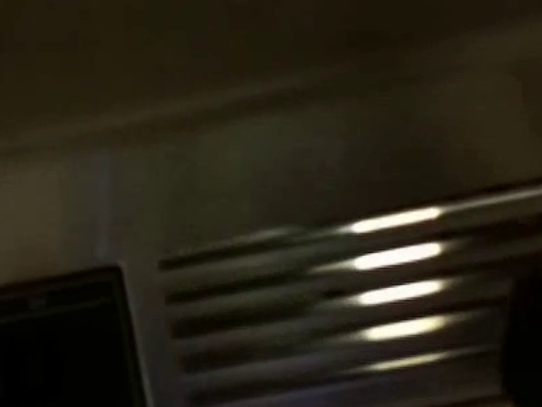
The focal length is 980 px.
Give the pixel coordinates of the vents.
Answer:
(394, 295)

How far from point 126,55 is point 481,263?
0.244 ft

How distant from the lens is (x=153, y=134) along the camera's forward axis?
18.6cm

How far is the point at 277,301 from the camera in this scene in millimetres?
186

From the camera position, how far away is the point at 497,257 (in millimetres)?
190

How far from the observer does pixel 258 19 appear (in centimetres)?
17.2

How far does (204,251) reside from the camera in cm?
18.6

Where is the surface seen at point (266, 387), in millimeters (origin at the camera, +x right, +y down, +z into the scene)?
(-1, 34, 185)

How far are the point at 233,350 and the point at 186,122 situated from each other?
44mm

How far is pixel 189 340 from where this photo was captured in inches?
7.27

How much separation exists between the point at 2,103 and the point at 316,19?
0.189 ft

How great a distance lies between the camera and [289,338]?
0.611ft

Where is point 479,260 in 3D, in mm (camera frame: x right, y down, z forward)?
(36, 10, 189)

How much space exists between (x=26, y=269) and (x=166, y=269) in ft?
0.088

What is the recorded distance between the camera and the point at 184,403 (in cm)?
18.4
